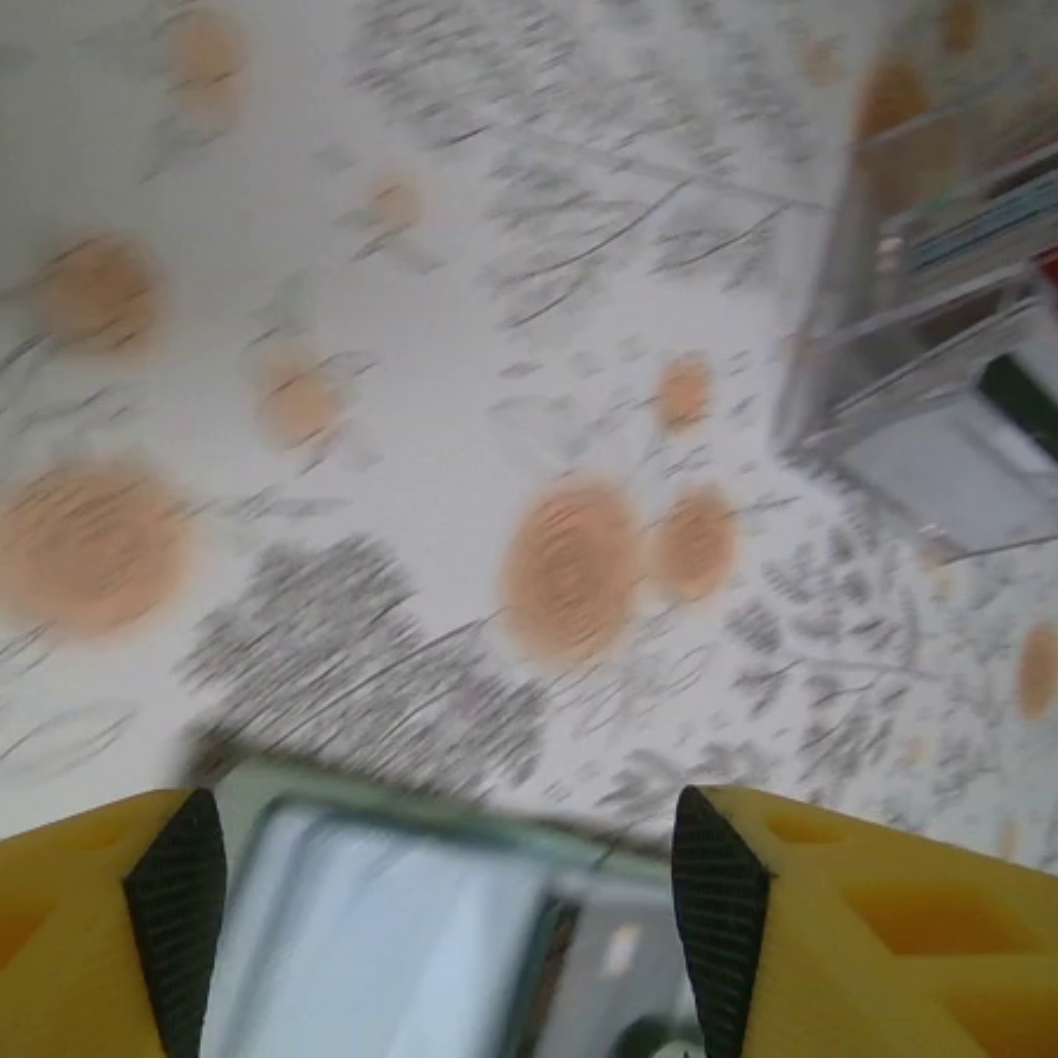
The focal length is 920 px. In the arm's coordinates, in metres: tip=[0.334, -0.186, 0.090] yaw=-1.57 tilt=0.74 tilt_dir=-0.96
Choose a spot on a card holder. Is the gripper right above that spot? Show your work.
Card holder: pixel (960, 427)
Spot straight below the gripper: (178, 681)
Gap right in the picture ≈ 0.198 m
Gap up in the picture ≈ 0.041 m
Picture right, in the arm's axes = (cos(yaw), sin(yaw)) = (cos(-1.57), sin(-1.57)) = (0.001, -1.000)
Picture up, in the arm's axes = (-sin(yaw), cos(yaw)) = (1.000, 0.001)
Move = gap right × picture right + gap up × picture up = 0.198 × (0.001, -1.000) + 0.041 × (1.000, 0.001) = (0.041, -0.198) m
Target = tip + move = (0.334, -0.186) + (0.041, -0.198) = (0.375, -0.384) m
Length of the move = √(0.041² + (-0.198)²) = 0.202 m
Lined up (within 0.02 m)? 0.202 ≥ 0.02, so no
